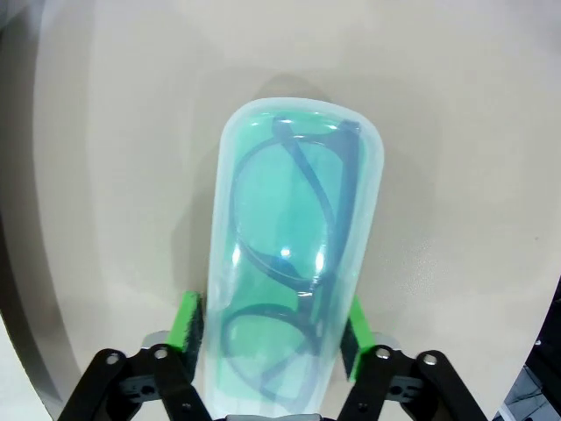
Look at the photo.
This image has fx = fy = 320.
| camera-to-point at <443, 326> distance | 16cm |
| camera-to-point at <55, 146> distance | 13cm |
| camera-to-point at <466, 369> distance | 18cm |
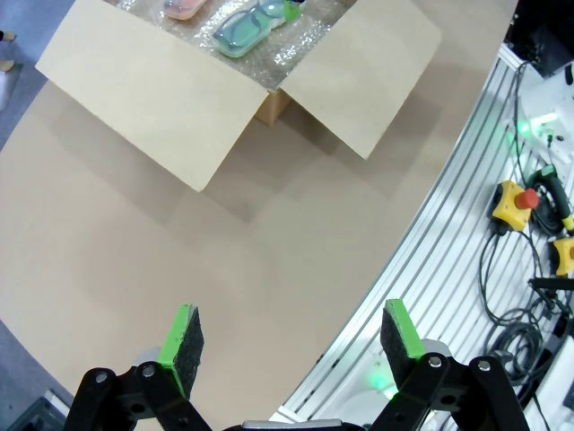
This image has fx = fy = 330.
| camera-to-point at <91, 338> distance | 37cm |
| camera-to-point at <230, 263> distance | 39cm |
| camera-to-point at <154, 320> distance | 38cm |
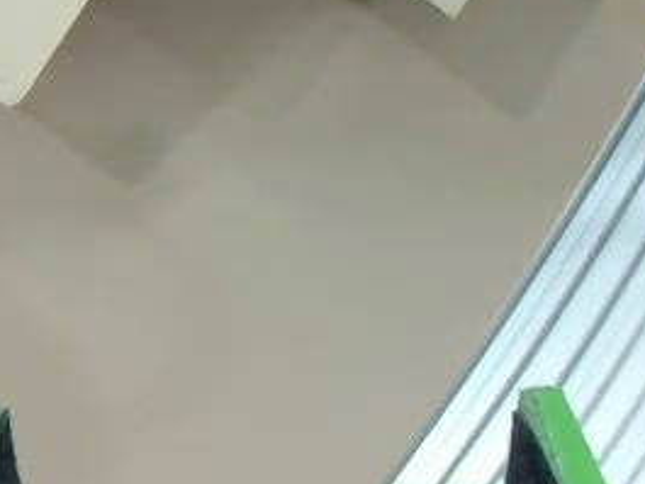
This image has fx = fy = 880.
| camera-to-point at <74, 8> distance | 31cm |
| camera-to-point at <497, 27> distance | 42cm |
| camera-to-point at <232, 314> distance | 40cm |
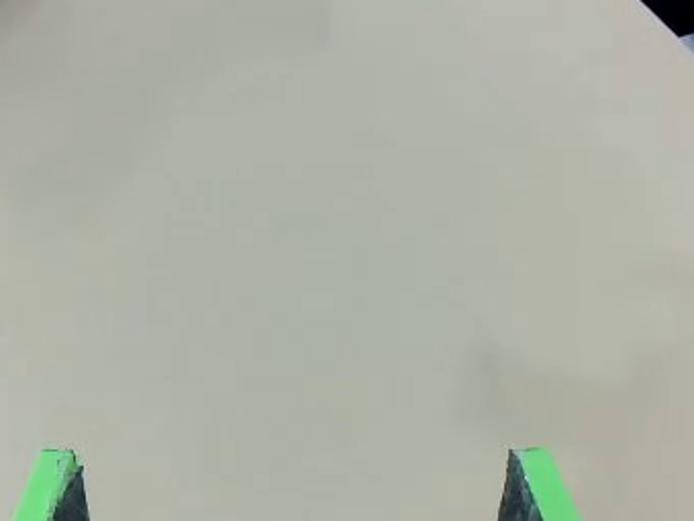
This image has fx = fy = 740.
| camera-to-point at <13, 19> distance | 45cm |
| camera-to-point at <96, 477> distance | 42cm |
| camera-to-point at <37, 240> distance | 44cm |
